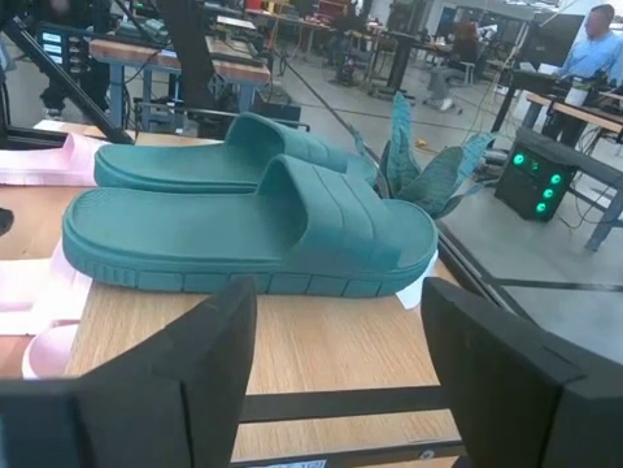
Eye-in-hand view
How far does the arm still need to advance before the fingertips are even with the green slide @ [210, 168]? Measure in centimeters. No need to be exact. The green slide @ [210, 168] is 25 centimeters ahead.
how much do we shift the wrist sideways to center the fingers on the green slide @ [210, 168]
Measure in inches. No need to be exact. 3 inches left or so.
